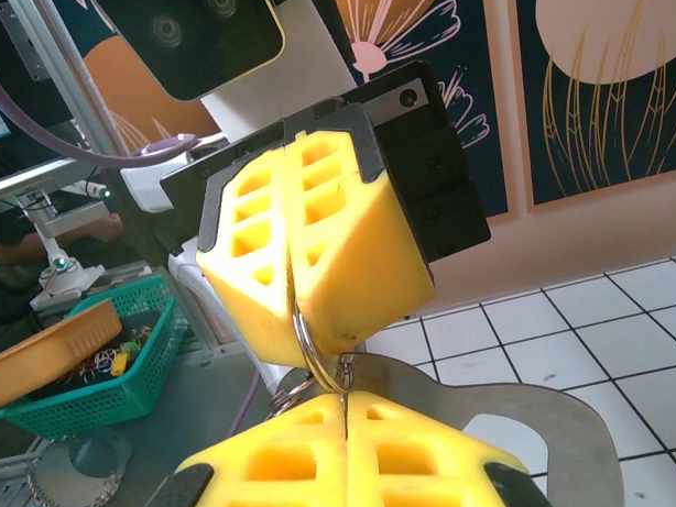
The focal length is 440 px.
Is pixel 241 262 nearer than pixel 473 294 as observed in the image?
Yes

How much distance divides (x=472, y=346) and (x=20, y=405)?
68.3 cm

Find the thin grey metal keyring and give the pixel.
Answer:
[304, 346]

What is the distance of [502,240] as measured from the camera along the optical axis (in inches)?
29.36

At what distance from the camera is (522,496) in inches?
2.17

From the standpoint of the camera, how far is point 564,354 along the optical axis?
0.577 meters

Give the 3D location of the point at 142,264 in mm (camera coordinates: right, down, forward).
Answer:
(-575, 32, 1272)

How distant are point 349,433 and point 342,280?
0.030 meters

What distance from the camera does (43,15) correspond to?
569 mm

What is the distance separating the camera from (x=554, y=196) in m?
0.715

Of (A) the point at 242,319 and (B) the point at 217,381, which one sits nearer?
(A) the point at 242,319

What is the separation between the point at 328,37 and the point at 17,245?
161.8 cm

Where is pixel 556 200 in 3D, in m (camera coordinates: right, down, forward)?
(0.362, -0.087, 0.718)

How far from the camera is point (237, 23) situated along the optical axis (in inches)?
5.22

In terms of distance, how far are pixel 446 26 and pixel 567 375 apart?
1.622ft

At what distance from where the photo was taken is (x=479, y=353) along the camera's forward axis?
0.625m

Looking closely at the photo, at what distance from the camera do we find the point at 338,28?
0.208 metres

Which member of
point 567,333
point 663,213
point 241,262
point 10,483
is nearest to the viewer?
point 241,262
